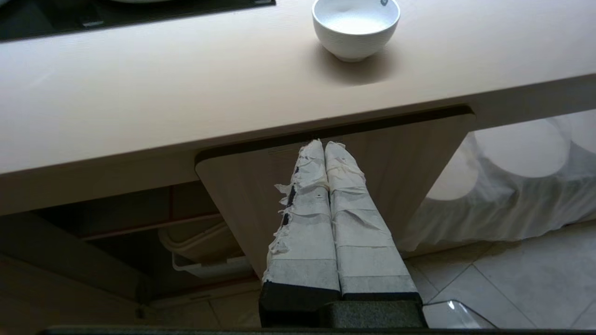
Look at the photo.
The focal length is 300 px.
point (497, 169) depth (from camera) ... 82.3 cm
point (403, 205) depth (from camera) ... 65.7 cm
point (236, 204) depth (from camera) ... 49.6 cm
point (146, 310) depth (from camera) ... 97.2 cm
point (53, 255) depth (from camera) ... 64.3 cm
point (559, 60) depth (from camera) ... 41.9 cm
